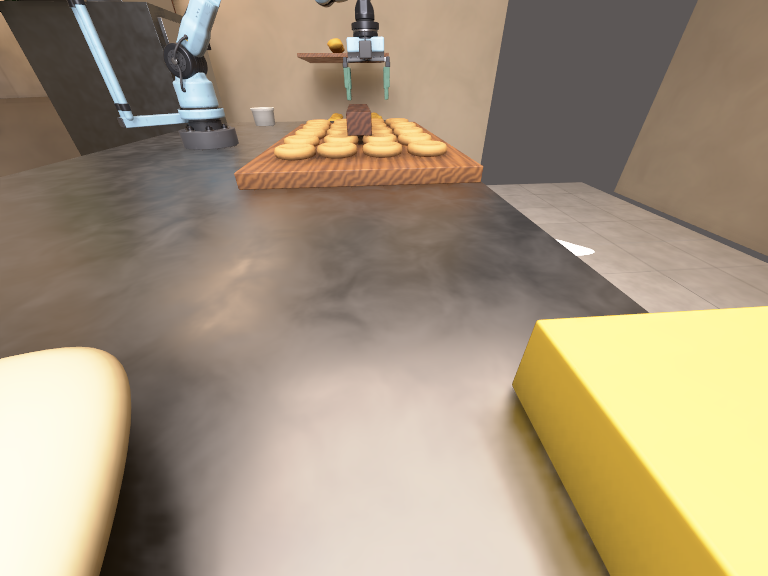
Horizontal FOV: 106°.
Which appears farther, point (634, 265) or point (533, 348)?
point (634, 265)

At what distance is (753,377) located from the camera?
12.1 centimetres

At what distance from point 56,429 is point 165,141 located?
4.044ft

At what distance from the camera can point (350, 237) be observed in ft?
1.190

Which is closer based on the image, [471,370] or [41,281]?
[471,370]

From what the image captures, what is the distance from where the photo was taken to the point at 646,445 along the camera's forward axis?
99 millimetres

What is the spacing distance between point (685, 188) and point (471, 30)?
2.256 metres

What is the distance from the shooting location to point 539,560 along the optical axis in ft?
0.381

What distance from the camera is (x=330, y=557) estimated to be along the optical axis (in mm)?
118

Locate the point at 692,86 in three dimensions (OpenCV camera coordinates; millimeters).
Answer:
(2571, -1679, 2431)

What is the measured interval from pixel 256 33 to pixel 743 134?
12.045ft

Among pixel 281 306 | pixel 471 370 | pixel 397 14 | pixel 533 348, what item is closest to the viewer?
pixel 533 348

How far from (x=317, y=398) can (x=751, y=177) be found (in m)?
3.402

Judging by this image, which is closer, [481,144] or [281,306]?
[281,306]

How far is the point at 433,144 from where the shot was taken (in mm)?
642

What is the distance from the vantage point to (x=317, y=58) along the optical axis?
1.838 meters

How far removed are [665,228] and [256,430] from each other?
335.8 cm

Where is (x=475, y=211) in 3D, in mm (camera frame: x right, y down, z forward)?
(136, -113, 432)

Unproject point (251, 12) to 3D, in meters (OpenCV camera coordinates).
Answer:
(-0.971, -2.018, 2.137)

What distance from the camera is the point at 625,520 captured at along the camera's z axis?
0.339ft

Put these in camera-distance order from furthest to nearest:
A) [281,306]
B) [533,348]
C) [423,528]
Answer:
[281,306], [533,348], [423,528]

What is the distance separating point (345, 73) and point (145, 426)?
0.902m

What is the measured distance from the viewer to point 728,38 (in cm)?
218.1
